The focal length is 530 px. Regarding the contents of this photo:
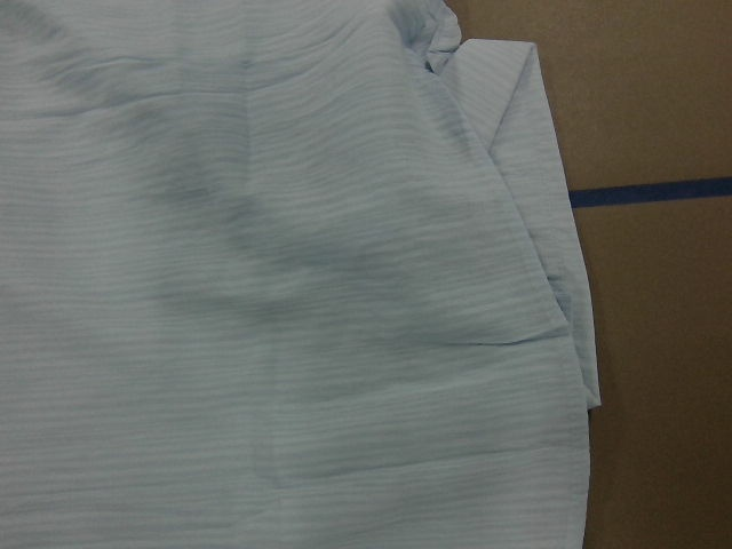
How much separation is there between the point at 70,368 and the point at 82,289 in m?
0.047

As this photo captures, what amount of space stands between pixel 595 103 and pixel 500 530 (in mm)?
230

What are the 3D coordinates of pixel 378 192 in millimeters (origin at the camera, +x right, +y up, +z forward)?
(6, 45, 299)

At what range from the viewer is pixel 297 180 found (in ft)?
1.009

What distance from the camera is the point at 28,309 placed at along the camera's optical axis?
1.055 feet

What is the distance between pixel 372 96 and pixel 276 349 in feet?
0.515

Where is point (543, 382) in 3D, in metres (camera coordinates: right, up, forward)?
(0.090, -0.056, 0.269)

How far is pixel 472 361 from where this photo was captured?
0.278m

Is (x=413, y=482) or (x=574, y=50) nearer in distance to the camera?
(x=413, y=482)

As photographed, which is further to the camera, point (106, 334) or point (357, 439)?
point (106, 334)

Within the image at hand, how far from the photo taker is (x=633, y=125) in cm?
28.6

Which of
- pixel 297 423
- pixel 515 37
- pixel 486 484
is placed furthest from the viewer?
pixel 515 37

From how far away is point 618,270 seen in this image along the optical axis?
27.5 centimetres

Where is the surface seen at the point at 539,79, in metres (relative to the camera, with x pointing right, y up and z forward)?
(0.095, 0.108, 0.294)

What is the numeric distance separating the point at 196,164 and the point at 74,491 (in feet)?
0.656

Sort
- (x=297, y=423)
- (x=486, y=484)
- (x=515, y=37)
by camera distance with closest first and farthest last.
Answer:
(x=486, y=484) → (x=297, y=423) → (x=515, y=37)

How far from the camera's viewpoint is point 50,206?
0.329 m

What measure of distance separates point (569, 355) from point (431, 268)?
3.26 inches

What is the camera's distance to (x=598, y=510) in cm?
25.6

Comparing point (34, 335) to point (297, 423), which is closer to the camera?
point (297, 423)

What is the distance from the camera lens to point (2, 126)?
0.346 metres

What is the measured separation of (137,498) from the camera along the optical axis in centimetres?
29.1

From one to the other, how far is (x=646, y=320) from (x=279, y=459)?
0.204 metres
